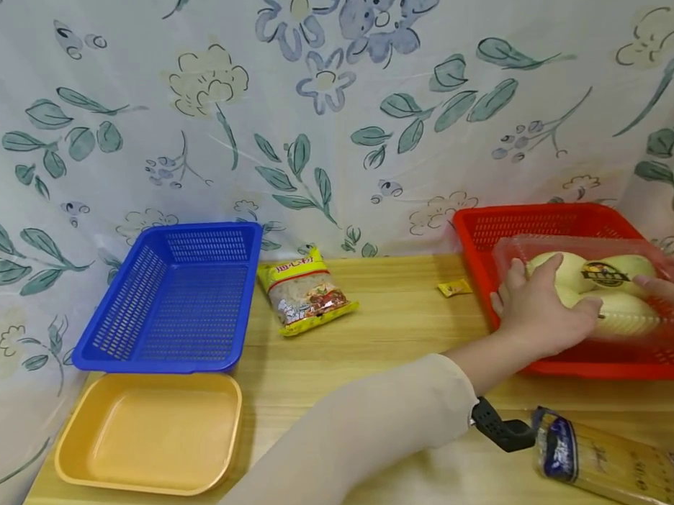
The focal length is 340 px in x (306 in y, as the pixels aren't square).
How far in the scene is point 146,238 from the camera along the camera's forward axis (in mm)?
653

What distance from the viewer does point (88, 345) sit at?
0.476 metres

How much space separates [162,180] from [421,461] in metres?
0.640

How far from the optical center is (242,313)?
19.95 inches

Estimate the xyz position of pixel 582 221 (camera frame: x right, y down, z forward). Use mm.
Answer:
(438, -64, 693)

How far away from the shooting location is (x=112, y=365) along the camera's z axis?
0.464m

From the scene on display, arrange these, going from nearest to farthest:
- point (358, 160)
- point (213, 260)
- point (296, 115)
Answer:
point (296, 115)
point (358, 160)
point (213, 260)

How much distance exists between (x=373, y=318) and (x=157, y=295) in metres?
0.437

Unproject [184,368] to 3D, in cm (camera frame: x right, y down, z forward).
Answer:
(-21.5, 18.3, 45.1)

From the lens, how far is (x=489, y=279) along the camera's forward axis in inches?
22.02

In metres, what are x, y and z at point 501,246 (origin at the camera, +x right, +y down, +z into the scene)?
(0.241, -0.009, 0.550)

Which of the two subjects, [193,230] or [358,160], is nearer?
[358,160]

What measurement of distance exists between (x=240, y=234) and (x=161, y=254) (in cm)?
18.7

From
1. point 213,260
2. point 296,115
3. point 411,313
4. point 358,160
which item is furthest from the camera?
point 213,260

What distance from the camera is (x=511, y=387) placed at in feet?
1.767

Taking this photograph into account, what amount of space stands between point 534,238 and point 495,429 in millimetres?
308

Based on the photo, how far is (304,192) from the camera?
612 millimetres

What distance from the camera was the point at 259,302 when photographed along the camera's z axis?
649 mm

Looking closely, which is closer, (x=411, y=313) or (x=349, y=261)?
(x=411, y=313)

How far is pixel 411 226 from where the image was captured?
67.9cm

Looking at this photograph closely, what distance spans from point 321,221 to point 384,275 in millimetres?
174

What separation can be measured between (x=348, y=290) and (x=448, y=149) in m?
0.317

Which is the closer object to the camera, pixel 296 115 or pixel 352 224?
pixel 296 115
